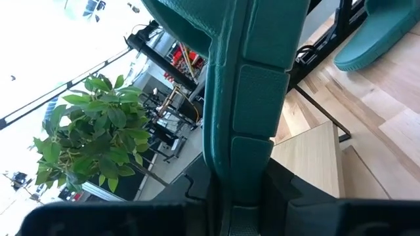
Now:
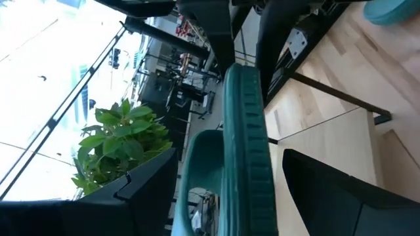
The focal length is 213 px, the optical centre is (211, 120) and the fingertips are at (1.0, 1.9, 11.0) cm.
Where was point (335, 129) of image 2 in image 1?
[305, 141]
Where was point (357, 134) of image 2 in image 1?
[324, 142]
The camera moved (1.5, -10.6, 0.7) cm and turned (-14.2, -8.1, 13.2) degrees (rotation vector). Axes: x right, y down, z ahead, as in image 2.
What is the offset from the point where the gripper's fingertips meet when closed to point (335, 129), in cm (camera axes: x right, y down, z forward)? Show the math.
Match in image 1: (305, 141)
Lens distortion: small
Corrected for the turn = (305, 141) rotated by (14.2, 8.1, -13.2) degrees = (342, 60)
Shift in y = 60 - 129 = -69 px
Pixels from centre = 60 - 120 = -60 px
Depth = (focal length × move down - pixels from centre × move ahead) / shift = (213 × (-10.6) - (-60) × 0.7) / (-69) = (-2257.8 - (-42)) / (-69) = -2215.8 / (-69) = 32.1 cm
Right of the camera ≈ 18.8 cm
Down from the camera ≈ 1.4 cm
Offset = (right, down, depth) - fingertips = (18.8, 1.4, 32.1) - (1.0, 1.9, 11.0) = (17.8, -0.5, 21.1) cm
Is that point where the fingertips would close? no
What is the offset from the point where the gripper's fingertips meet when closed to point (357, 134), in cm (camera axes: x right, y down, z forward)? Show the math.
Match in image 1: (324, 142)
Lens distortion: small
Corrected for the turn = (324, 142) rotated by (14.2, 8.1, -13.2) degrees = (365, 55)
Shift in y = 55 - 134 = -79 px
Pixels from centre = 55 - 120 = -65 px
Depth = (focal length × move down - pixels from centre × move ahead) / shift = (213 × (-10.6) - (-65) × 0.7) / (-79) = (-2257.8 - (-45.5)) / (-79) = -2212.3 / (-79) = 28.0 cm
Right of the camera = (x - centre x) × depth / focal length = (357 - 211) × 28.0 / 213 = 19.2 cm
Down from the camera = (y - centre y) × depth / focal length = (134 - 120) × 28.0 / 213 = 1.8 cm
Offset = (right, down, depth) - fingertips = (19.2, 1.8, 28.0) - (1.0, 1.9, 11.0) = (18.2, -0.1, 17.0) cm
Is that point where the fingertips would close? no
